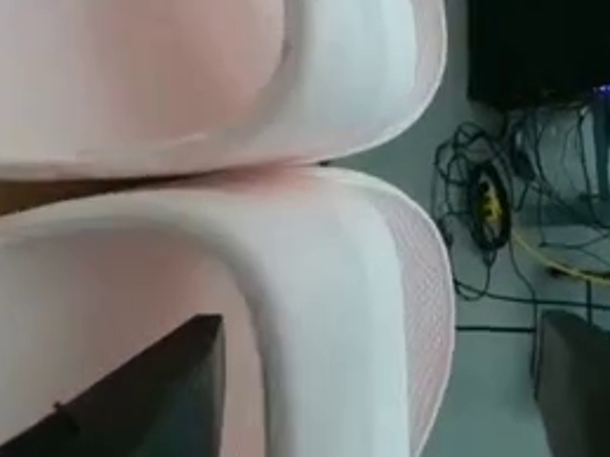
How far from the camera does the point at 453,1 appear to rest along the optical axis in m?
2.32

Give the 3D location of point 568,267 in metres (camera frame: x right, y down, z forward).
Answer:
(0.951, 0.140, 2.742)

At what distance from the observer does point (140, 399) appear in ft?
0.25

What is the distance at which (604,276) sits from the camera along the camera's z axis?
2757 millimetres

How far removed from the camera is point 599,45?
7.185 feet

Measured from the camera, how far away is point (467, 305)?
2.30 metres

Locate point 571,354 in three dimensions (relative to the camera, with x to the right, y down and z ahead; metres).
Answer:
(0.032, 0.015, 0.092)

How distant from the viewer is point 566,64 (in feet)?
7.37

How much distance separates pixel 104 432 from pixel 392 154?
2.03 meters

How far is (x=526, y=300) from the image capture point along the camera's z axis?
2.58 metres

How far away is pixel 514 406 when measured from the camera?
2.45 m

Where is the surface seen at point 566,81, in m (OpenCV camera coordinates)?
(0.778, -0.438, 2.250)

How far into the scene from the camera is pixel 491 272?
2.42 meters
